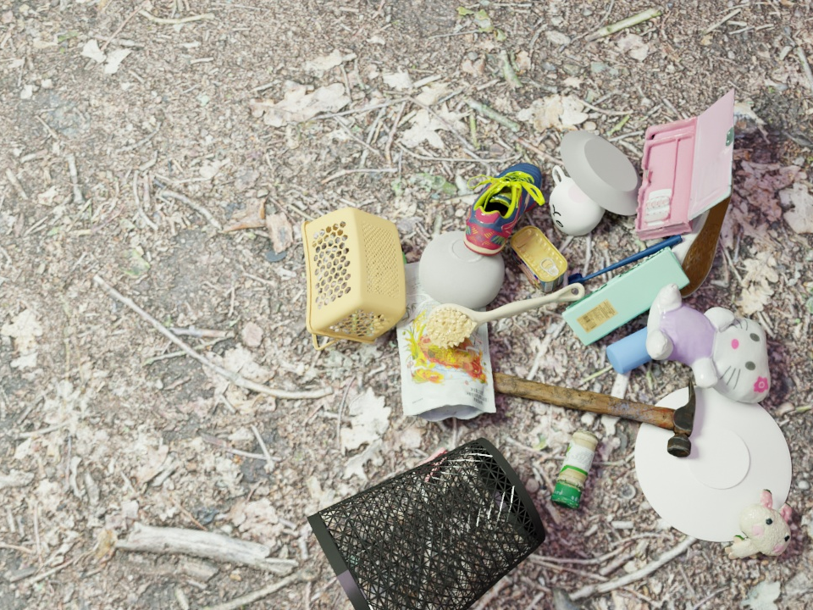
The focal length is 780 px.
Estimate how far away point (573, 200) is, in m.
1.218
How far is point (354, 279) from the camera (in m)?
1.117
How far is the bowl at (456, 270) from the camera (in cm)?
119.3
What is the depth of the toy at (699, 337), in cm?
113.8
